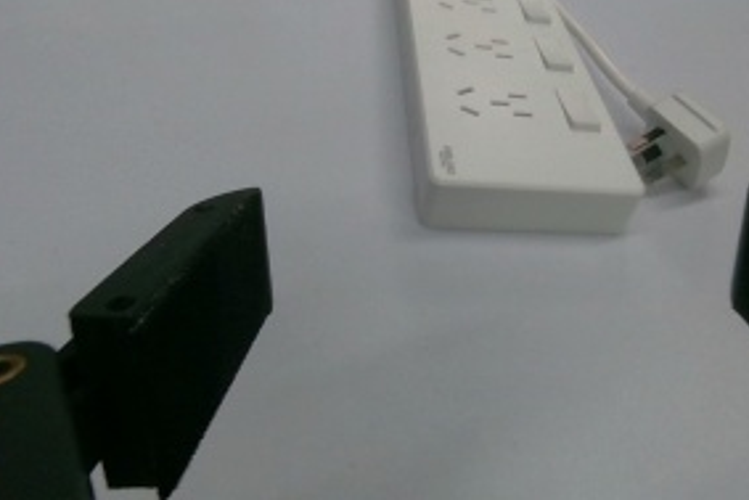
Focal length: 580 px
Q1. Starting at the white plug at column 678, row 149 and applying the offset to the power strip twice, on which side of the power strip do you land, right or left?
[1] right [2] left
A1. [2]

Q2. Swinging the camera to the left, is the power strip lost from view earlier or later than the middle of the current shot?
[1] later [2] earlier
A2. [2]

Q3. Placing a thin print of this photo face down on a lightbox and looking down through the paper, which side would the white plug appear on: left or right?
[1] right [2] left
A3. [2]

